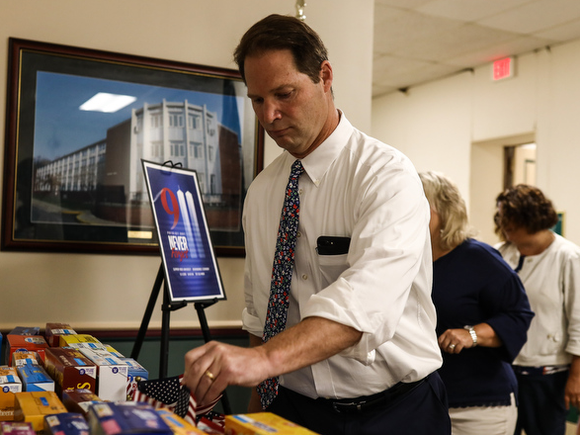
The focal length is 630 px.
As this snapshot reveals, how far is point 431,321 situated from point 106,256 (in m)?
2.06

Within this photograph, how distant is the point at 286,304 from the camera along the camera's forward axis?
60.8 inches

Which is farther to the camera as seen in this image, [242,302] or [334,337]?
[242,302]

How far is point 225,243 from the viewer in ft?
11.4

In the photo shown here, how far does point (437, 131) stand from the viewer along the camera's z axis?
744 cm

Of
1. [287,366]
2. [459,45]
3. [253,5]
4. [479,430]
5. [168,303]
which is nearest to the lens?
[287,366]

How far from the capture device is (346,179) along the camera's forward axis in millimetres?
1552

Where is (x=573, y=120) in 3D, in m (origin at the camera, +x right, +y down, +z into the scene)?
(2.61, -0.90, 5.82)

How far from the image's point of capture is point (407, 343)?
5.07 feet

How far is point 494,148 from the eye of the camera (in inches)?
277

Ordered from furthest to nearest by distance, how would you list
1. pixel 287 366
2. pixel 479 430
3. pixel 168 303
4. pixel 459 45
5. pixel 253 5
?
pixel 459 45 > pixel 253 5 > pixel 168 303 > pixel 479 430 > pixel 287 366

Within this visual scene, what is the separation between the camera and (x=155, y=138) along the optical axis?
3307 mm

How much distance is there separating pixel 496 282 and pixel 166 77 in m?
1.99

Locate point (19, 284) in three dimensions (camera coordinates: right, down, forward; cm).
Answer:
(-131, 32, 303)

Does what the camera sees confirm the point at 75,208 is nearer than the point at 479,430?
No

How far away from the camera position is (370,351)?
1219mm

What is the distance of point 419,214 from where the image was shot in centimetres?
140

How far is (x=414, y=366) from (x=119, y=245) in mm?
2068

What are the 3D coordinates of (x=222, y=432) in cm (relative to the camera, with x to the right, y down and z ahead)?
(-12, 38, 112)

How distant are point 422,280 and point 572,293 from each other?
5.95ft

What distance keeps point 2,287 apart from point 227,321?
1.18m

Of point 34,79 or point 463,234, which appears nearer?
point 463,234

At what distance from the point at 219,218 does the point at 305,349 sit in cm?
238
